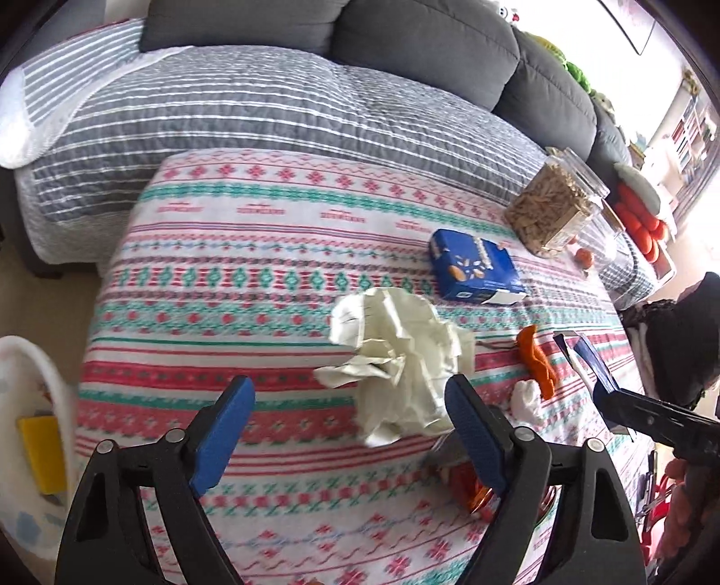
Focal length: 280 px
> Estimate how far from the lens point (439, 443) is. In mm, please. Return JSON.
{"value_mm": 145}
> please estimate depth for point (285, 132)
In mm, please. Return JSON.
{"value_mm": 260}
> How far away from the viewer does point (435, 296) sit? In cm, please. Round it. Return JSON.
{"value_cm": 22}
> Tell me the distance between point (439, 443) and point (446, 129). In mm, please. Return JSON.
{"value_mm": 412}
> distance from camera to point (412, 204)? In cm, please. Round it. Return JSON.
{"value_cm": 27}
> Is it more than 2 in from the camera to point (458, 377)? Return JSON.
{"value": true}
